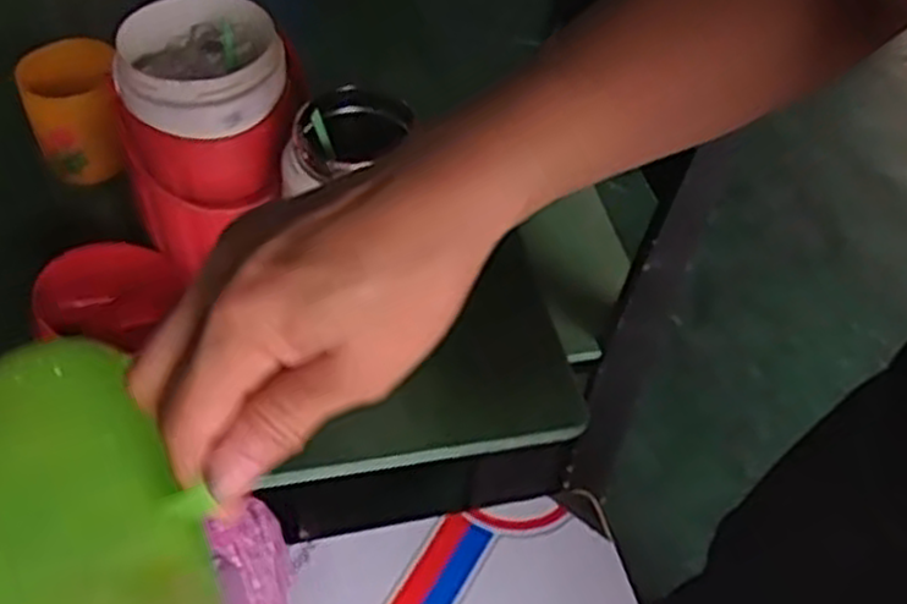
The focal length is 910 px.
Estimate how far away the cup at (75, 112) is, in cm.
75.5
